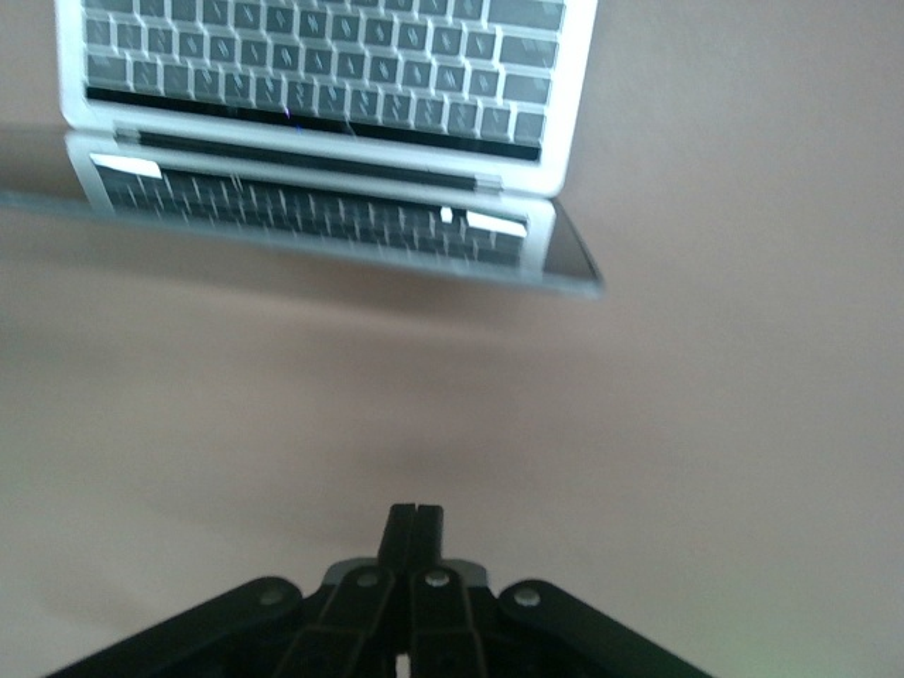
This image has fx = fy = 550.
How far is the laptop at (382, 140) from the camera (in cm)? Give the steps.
True span ~ 30.3 cm
Endpoints: (68, 140), (571, 140)
Span in the image = 571 - 68 = 503 px
Depth = focal length * true span / span in the image = 550 * 30.3 / 503 = 33.1 cm
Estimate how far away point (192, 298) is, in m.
0.355
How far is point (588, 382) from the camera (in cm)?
34.2
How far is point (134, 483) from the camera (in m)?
0.396
